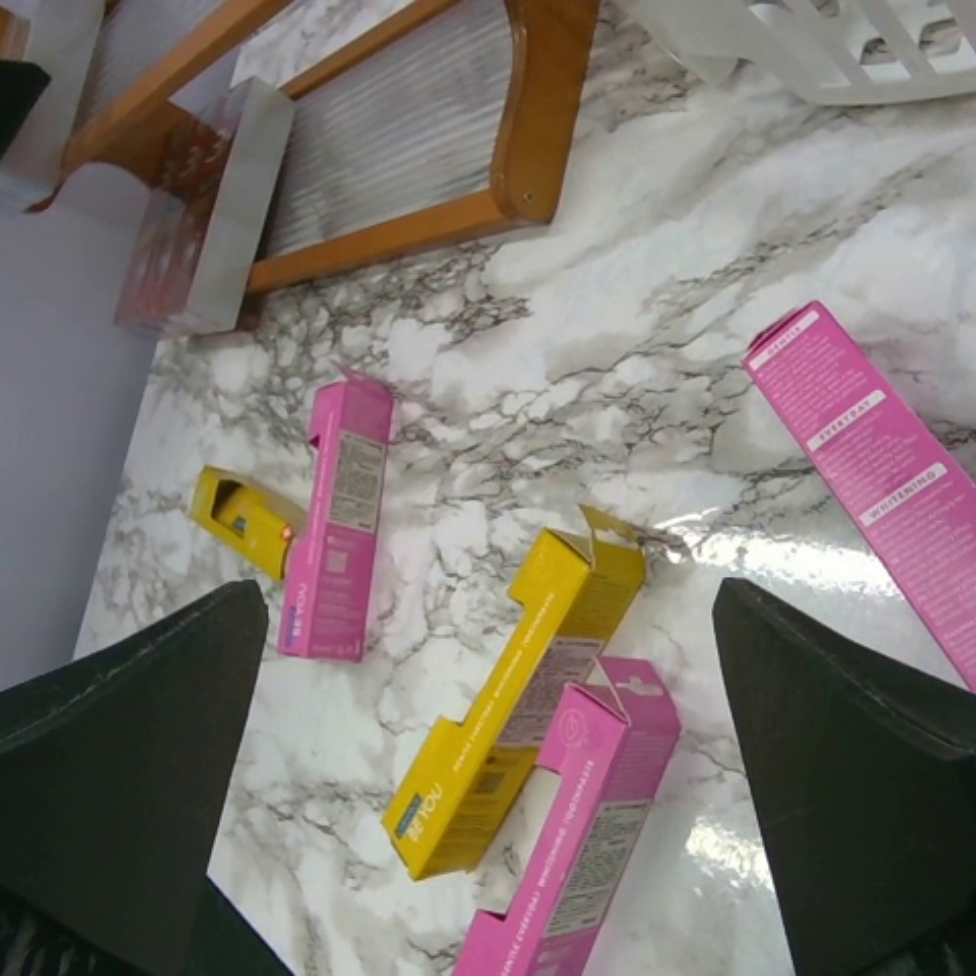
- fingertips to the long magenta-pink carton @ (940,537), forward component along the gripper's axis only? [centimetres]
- About 4.9 cm.
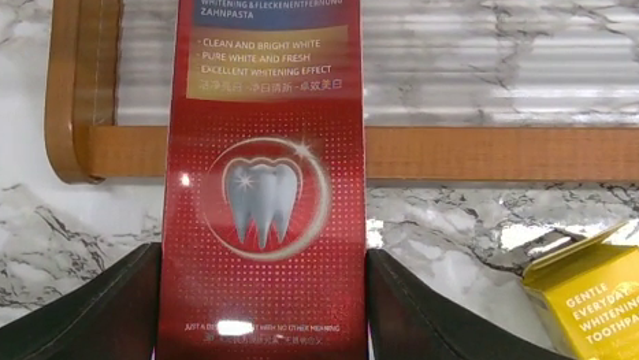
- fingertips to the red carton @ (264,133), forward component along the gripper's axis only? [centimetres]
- About 2.3 cm.
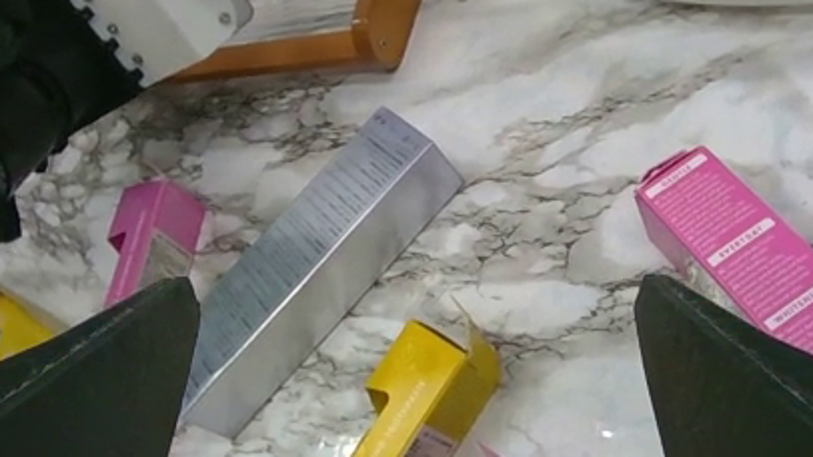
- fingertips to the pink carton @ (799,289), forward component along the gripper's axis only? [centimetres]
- About 6.2 cm.
